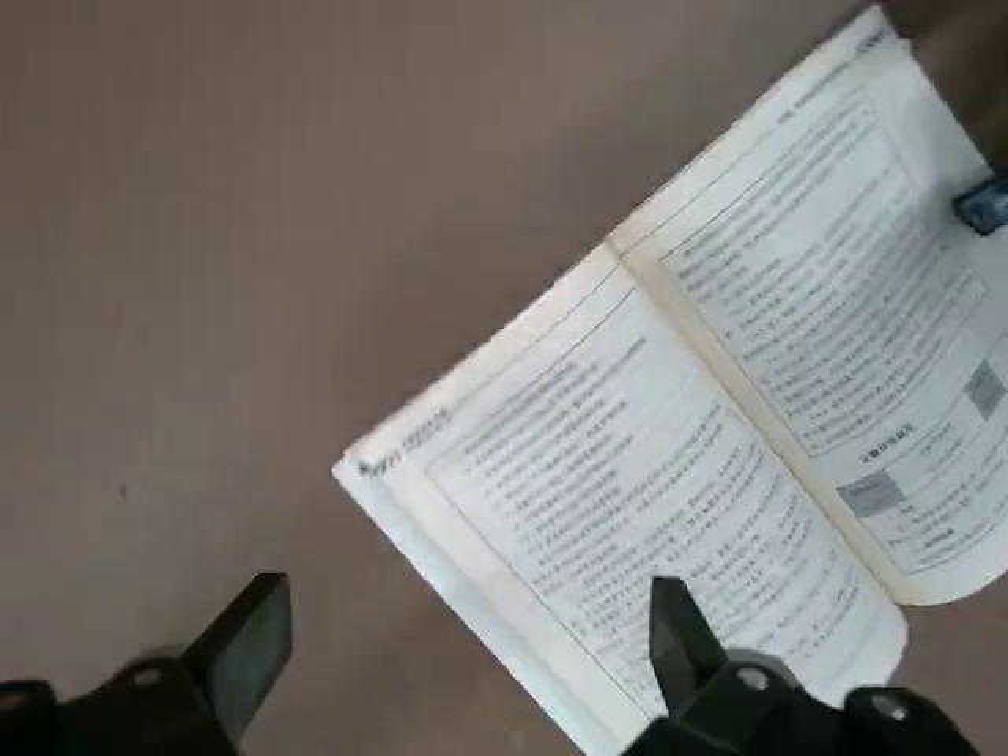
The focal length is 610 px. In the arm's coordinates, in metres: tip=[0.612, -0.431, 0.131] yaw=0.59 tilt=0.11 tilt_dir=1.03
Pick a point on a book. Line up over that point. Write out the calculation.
Book: at (747, 405)
Spot straight below the gripper: (466, 488)
Gap right in the picture ≈ 0.129 m
Gap up in the picture ≈ 0.031 m
Picture right, in the arm's axes = (cos(yaw), sin(yaw)) = (cos(0.59), sin(0.59)) = (0.831, 0.556)
Picture up, in the arm's axes = (-sin(yaw), cos(yaw)) = (-0.556, 0.831)
Move = gap right * picture right + gap up * picture up = 0.129 * (0.831, 0.556) + 0.031 * (-0.556, 0.831) = (0.090, 0.097) m
Target = tip + move = (0.612, -0.431) + (0.090, 0.097) = (0.702, -0.334) m
Length of the move = sqrt(0.090^2 + 0.097^2) = 0.132 m
Already lined up (within 0.02 m)? 0.132 >= 0.02, so no
